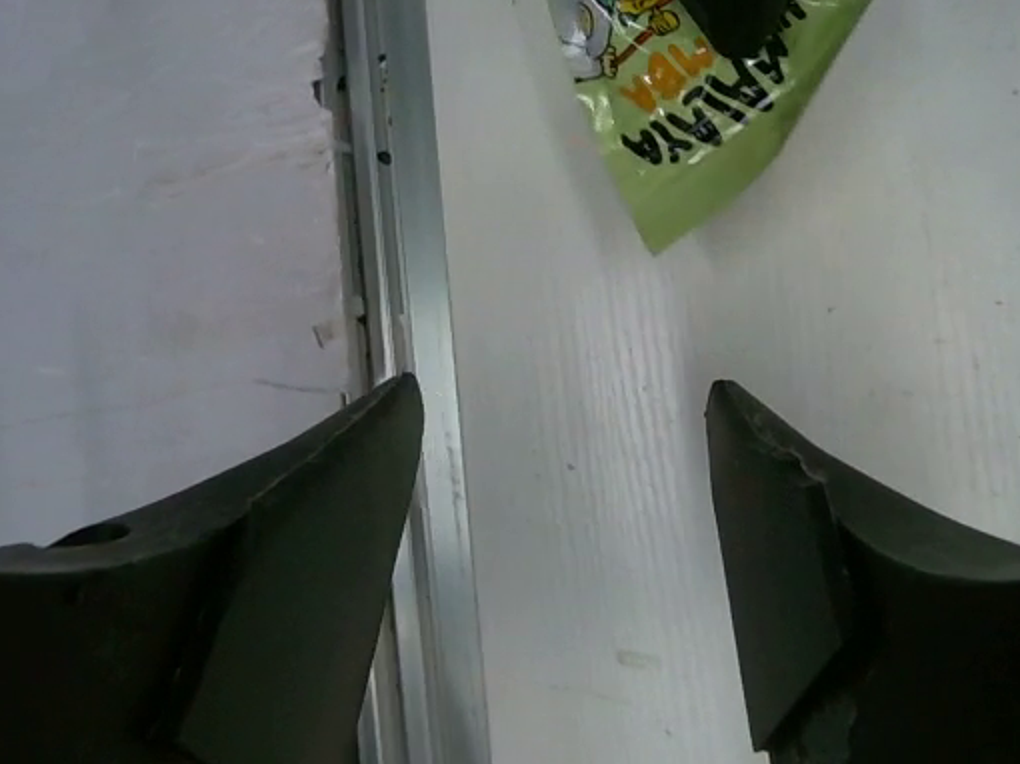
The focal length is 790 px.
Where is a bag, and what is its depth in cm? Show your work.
Position in the image: (691, 121)
Edge pixels: (585, 106), (860, 15)
Size in the image = √((860 − 585)² + (106 − 15)²) = 290 px
Actual size ≈ 8.0 cm
Distance = focal length × actual size / size in the image = 790 × 8.0 / 290 = 21.8 cm
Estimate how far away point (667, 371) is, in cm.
26.5
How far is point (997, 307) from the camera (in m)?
0.236
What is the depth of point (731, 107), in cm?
21.6
